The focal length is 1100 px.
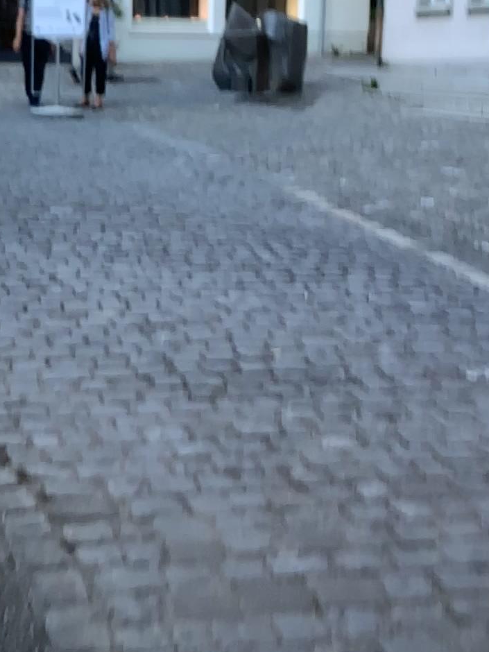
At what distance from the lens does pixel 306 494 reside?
10.4ft

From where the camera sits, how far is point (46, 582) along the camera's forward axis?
2.50m

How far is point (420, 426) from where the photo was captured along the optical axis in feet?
12.4

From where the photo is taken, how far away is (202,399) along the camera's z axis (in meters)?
3.85

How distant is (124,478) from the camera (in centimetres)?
315

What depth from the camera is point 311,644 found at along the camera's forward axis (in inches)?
95.0

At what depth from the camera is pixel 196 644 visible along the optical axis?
2350 mm

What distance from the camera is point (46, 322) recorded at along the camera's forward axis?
4.51 meters

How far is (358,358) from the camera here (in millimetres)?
4425
